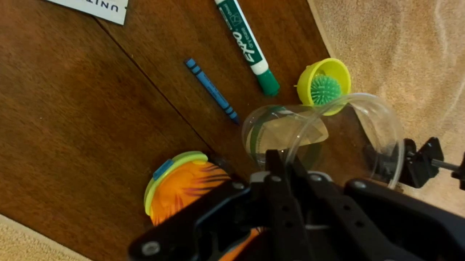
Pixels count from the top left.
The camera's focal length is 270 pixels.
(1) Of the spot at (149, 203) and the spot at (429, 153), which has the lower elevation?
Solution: It's the spot at (149, 203).
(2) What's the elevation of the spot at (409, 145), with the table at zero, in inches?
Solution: It's 1.5 inches up.
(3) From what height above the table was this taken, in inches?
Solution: The camera is at 9.9 inches.
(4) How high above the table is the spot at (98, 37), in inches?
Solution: It's 0.0 inches up.
